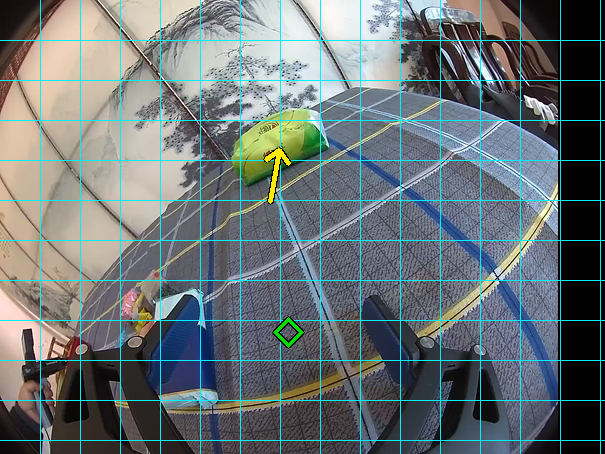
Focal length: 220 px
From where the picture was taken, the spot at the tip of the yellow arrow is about 269 millimetres away.
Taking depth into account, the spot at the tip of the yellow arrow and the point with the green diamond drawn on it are 223 millimetres apart.
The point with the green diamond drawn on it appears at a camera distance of 133 millimetres.
